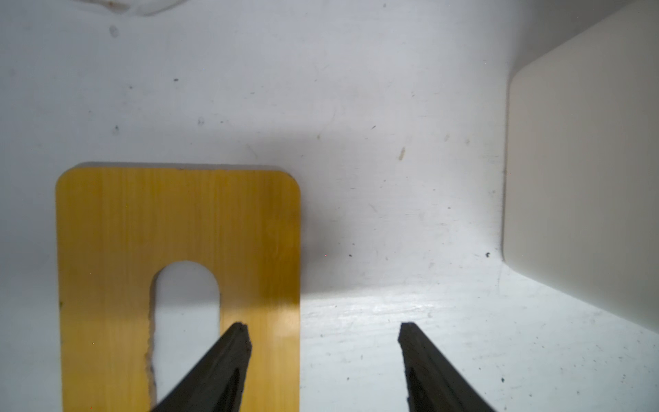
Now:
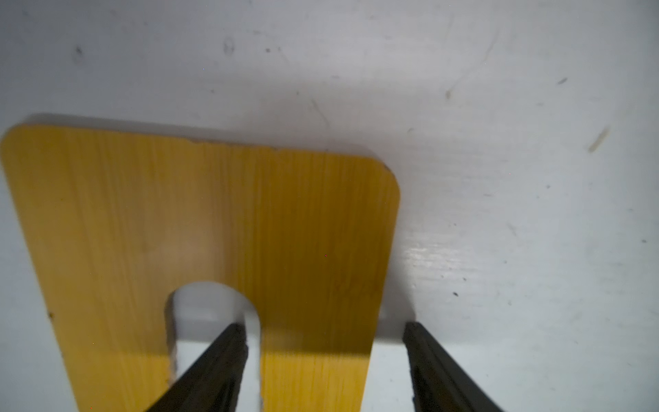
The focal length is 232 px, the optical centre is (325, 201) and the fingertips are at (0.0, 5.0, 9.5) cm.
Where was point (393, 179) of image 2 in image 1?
[294, 181]
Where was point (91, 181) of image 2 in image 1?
[112, 199]
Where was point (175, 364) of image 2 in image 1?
[153, 325]
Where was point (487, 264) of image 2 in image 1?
[364, 231]
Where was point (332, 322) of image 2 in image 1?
[269, 283]
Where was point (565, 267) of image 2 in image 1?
[411, 229]
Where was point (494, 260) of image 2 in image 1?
[368, 229]
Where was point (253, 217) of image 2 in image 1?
[214, 212]
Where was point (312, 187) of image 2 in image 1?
[249, 190]
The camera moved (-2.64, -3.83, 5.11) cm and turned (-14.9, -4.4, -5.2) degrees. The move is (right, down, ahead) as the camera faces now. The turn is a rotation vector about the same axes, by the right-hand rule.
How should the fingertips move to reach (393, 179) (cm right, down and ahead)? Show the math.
Same point in image 1: (294, 181)
Lens distortion: small
Corrected for the turn = (294, 181) rotated by (14.9, 4.4, 5.2) degrees = (316, 116)
Disparity in x = 316 - 393 = -77 px
Pixels from centre = 316 - 325 = -9 px
Depth = (focal length × move right - pixels from centre × move ahead) / disparity = (232 × (-2.64) - (-9) × 5.11) / (-77) = (-612.48 - (-45.99)) / (-77) = -566.49 / (-77) = 7.4 cm
Right of the camera = (x - centre x) × depth / focal length = (393 - 325) × 7.4 / 232 = 2.2 cm
Down from the camera = (y - centre y) × depth / focal length = (179 - 201) × 7.4 / 232 = -0.7 cm
Offset = (right, down, depth) - fingertips = (2.2, -0.7, 7.4) - (0.0, 5.0, 9.5) = (2.2, -5.7, -2.1) cm
If I closed now, would that point be between the fingertips? no
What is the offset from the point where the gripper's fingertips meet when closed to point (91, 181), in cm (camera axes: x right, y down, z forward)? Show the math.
Same point in image 1: (112, 199)
Lens distortion: small
Corrected for the turn = (112, 199) rotated by (14.9, 4.4, 5.2) degrees = (138, 121)
Disparity in y = 121 - 181 = -60 px
Pixels from centre = 121 - 201 = -80 px
Depth = (focal length × move down - pixels from centre × move ahead) / disparity = (232 × (-3.83) - (-80) × 5.11) / (-60) = (-888.56 - (-408.8)) / (-60) = -479.76 / (-60) = 8.0 cm
Right of the camera = (x - centre x) × depth / focal length = (91 - 325) × 8.0 / 232 = -8.1 cm
Down from the camera = (y - centre y) × depth / focal length = (181 - 201) × 8.0 / 232 = -0.7 cm
Offset = (right, down, depth) - fingertips = (-8.1, -0.7, 8.0) - (0.0, 5.0, 9.5) = (-8.1, -5.7, -1.5) cm
If I closed now, would that point be between the fingertips? no
